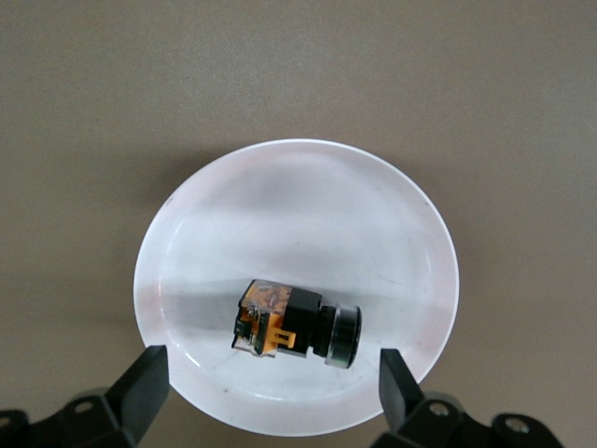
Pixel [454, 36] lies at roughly 0.19 m from the camera.
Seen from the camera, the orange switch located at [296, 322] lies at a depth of 0.19 m.
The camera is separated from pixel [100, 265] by 0.21 m.
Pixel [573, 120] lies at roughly 0.20 m from the camera.
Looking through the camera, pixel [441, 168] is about 0.21 m away.
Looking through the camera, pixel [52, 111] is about 0.19 m away.
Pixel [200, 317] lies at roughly 0.22 m from the camera.
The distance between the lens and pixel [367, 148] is 0.20 m.
